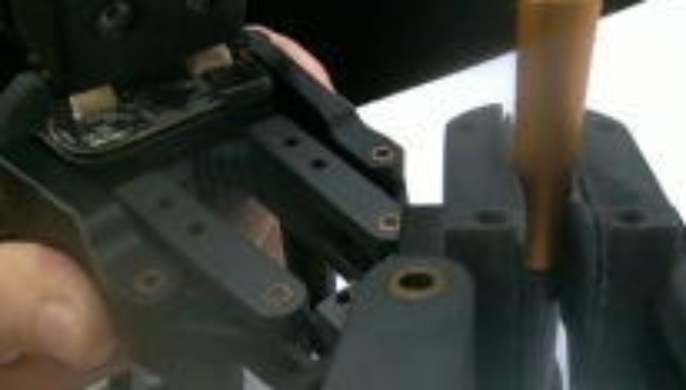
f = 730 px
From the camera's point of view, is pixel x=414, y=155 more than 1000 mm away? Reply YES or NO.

NO.

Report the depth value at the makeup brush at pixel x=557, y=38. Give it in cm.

It's about 7.6 cm away.

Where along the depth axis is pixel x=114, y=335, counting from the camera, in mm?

Around 141 mm.

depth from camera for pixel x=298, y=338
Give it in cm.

Estimated at 12.8 cm.

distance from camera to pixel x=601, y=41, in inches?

Around 19.4 in.

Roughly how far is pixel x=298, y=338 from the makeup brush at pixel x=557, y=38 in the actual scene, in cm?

Somewhere around 7.3 cm.

